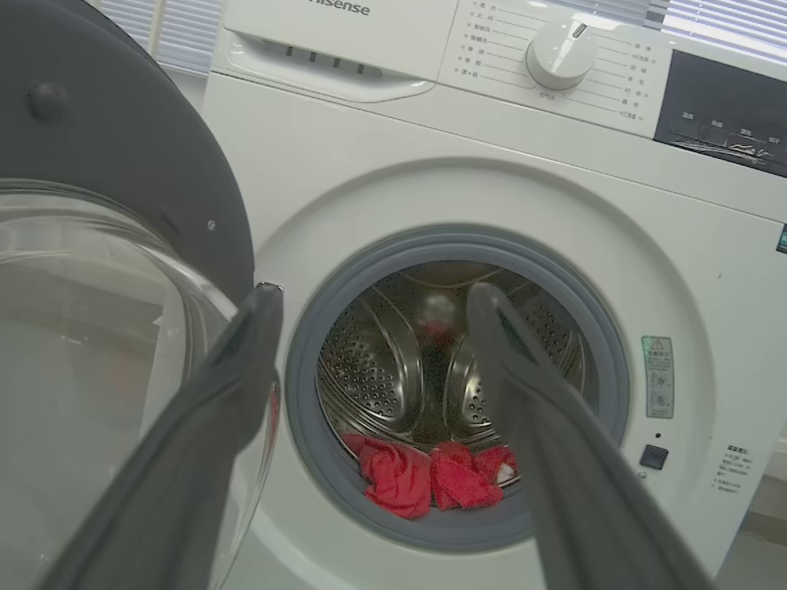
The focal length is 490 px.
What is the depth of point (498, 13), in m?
0.420
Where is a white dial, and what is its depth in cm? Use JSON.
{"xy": [560, 56], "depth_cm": 40.0}
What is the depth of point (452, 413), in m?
0.840
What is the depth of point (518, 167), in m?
0.427
